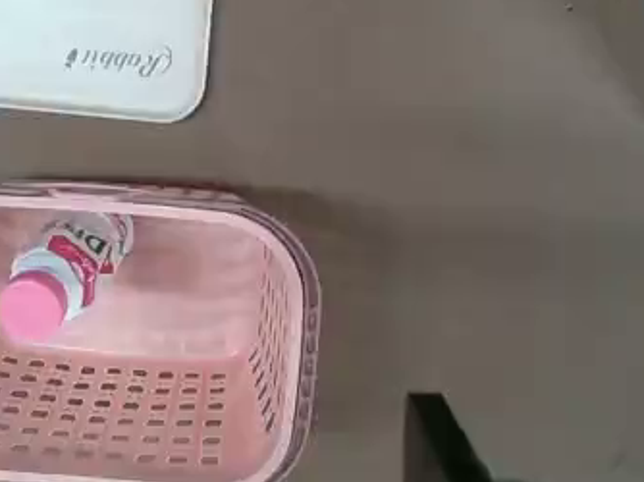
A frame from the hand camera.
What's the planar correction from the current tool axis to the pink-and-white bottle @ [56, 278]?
The alignment correction needed for the pink-and-white bottle @ [56, 278] in the gripper's own frame is 100 millimeters to the left and 58 millimeters down.
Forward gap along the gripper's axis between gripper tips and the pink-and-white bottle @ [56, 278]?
In the pointing direction, the distance still to close between the jaws and the pink-and-white bottle @ [56, 278] is 289 millimeters.
